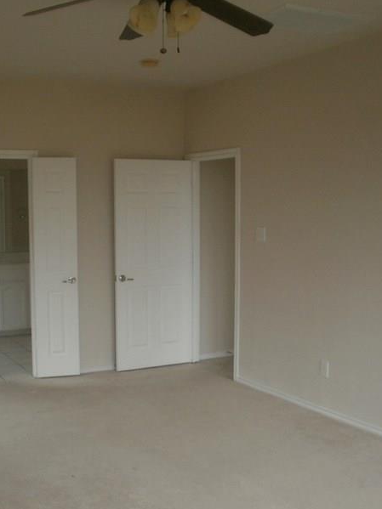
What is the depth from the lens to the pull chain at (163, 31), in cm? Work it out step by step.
Edges: (163, 8), (163, 55)
True size across the view ≈ 21.8 cm
Size in the image = 55 - 8 = 47 px
Focal length ≈ 650 px
Depth = focal length × true size / size in the image = 650 × 21.8 / 47 = 301.5 cm
